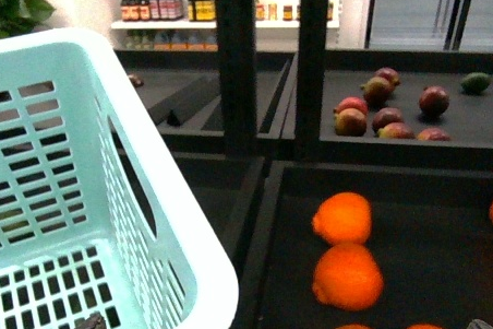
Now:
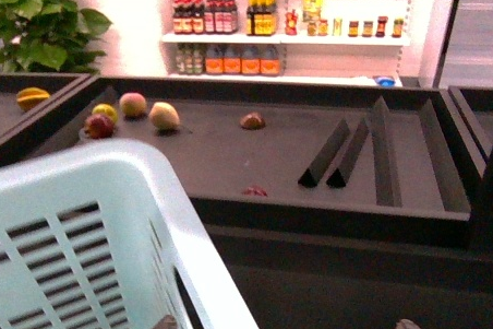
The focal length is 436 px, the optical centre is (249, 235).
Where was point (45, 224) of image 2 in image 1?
[8, 96]
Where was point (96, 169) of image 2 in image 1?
[49, 50]
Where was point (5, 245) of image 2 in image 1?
out of view
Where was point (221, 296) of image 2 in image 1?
[134, 121]
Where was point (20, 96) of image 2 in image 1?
hidden
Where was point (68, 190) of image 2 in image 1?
[26, 67]
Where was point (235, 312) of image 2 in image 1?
[142, 130]
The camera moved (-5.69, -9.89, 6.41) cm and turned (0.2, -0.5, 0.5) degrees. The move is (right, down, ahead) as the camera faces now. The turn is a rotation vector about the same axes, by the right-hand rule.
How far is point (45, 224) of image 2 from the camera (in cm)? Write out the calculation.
Match in image 1: (8, 96)
Lens distortion: small
With the camera's turn undone = (8, 96) rotated by (-0.2, 0.5, -0.5) degrees = (12, 100)
Shift in y = 100 - 224 = -124 px
Pixels from centre = 100 - 235 = -135 px
Depth = (focal length * move down - pixels from centre * move ahead) / shift = (436 * (-9.89) - (-135) * 6.41) / (-124) = (-4312.04 - (-865.35)) / (-124) = -3446.69 / (-124) = 27.8 cm
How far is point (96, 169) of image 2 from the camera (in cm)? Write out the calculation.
Match in image 1: (49, 50)
Lens distortion: small
With the camera's turn undone = (49, 50) rotated by (-0.2, 0.5, -0.5) degrees = (52, 54)
Shift in y = 54 - 169 = -115 px
Pixels from centre = 54 - 235 = -181 px
Depth = (focal length * move down - pixels from centre * move ahead) / shift = (436 * (-9.89) - (-181) * 6.41) / (-115) = (-4312.04 - (-1160.21)) / (-115) = -3151.83 / (-115) = 27.4 cm
